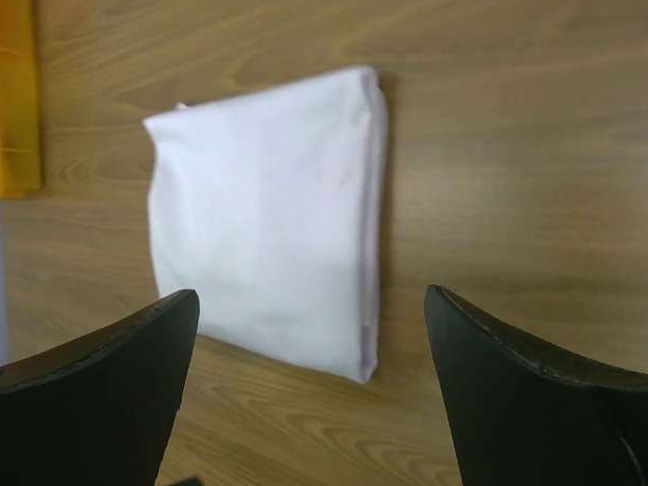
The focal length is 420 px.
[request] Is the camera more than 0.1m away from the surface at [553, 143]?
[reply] yes
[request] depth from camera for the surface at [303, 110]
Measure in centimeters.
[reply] 28.5cm
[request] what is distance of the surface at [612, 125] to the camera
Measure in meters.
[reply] 0.203m
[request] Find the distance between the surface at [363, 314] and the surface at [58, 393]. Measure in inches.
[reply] 8.5in
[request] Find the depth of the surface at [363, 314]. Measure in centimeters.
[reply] 27.3cm
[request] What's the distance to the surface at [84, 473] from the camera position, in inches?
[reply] 3.1in
